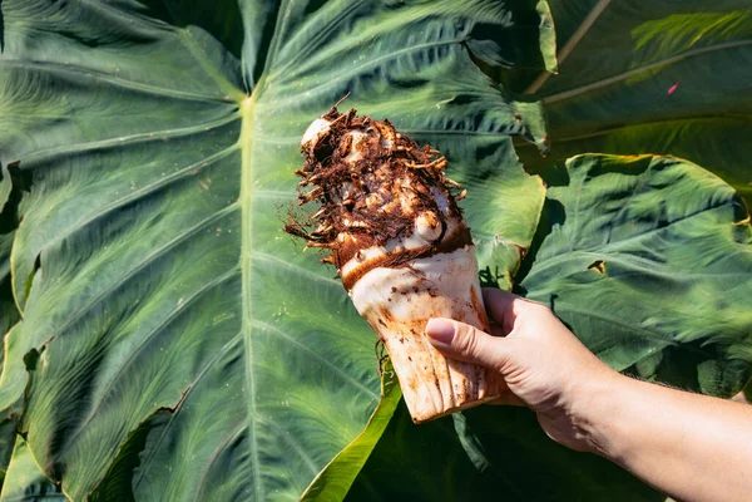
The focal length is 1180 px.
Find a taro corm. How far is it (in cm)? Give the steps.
Location: (395, 249)
Opposite edges: (335, 106), (463, 407)
Apparent size = √((463 - 335)² + (407 - 106)²) = 327 px
Actual size ≈ 25.0 cm
Distance = focal length · actual size / apparent size = 1180 · 25.0 / 327 = 90.2 cm
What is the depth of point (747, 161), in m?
1.286
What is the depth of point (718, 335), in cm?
105.1
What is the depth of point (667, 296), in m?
1.071
